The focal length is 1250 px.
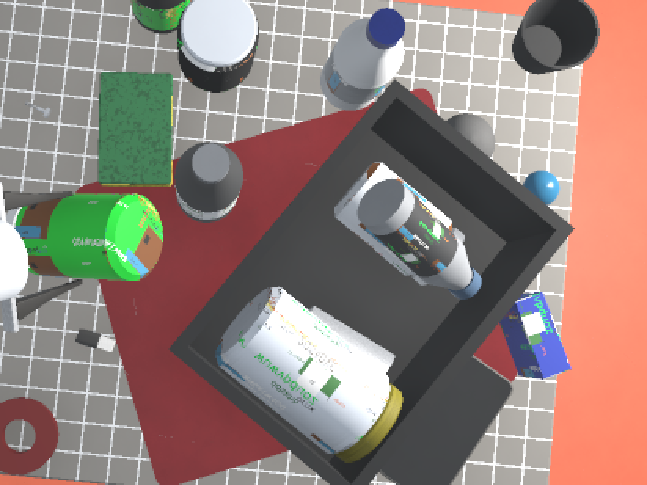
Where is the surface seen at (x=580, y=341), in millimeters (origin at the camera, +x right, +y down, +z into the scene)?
(437, 169, 2170)

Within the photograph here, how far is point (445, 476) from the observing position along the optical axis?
1219 millimetres

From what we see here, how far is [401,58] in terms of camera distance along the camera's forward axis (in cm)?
110.1

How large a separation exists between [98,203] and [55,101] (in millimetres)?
175

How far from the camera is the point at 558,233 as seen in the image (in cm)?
108.0

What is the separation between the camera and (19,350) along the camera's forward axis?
1193mm

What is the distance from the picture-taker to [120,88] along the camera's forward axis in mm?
1187

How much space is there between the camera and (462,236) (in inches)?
46.84

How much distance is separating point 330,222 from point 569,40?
11.70 inches

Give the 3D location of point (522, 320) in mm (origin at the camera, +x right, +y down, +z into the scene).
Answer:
(181, 72, 1158)

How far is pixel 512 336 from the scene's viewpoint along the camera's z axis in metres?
1.210

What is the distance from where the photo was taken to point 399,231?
107.9 centimetres

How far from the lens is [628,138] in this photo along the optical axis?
2.202 meters

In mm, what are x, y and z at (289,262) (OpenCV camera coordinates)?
(-33, 20, 1221)
